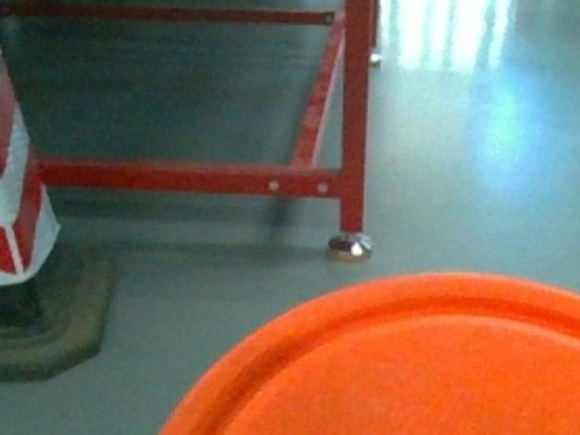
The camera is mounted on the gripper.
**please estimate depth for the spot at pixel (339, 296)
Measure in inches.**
2.7 in

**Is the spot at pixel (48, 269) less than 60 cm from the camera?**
Nope

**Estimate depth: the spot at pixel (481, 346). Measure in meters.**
0.064 m

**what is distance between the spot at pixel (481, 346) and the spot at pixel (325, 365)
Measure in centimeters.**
1.2 cm

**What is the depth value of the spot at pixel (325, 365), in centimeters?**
6.4 cm

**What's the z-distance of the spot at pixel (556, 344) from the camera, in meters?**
0.064 m

